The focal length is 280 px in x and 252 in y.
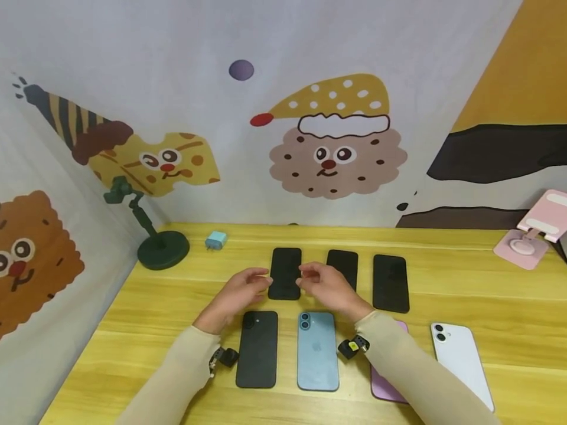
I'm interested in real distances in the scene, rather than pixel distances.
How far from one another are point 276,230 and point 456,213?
0.456 m

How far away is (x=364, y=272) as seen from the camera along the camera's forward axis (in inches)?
25.22

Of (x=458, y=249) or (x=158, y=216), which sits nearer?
(x=458, y=249)

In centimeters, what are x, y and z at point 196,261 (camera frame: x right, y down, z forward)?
(-21.8, 13.5, 69.0)

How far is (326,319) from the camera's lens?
1.823 feet

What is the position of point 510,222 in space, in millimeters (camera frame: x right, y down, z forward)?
(571, 28, 702)

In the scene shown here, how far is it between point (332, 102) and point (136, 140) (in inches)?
14.62

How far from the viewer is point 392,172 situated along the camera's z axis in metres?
0.571

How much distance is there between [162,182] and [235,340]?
1.332 ft

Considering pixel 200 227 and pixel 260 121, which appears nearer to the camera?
pixel 260 121

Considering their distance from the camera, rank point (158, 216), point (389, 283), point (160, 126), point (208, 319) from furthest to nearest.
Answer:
point (389, 283), point (158, 216), point (160, 126), point (208, 319)

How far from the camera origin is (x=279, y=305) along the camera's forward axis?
58.5 centimetres

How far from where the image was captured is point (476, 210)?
688 mm

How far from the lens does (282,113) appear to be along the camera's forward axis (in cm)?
47.1

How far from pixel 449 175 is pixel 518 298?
31.5 centimetres

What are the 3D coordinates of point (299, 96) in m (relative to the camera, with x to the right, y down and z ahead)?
(0.025, -0.207, 0.448)

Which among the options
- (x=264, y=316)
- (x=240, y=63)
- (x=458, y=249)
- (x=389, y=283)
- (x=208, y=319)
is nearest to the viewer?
(x=240, y=63)

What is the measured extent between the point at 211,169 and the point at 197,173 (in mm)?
40

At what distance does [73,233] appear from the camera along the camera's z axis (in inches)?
19.53

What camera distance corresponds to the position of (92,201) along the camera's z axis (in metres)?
0.534

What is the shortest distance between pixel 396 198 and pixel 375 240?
0.430 feet

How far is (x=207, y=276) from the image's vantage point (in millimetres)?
657

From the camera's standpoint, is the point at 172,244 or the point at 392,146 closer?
the point at 392,146
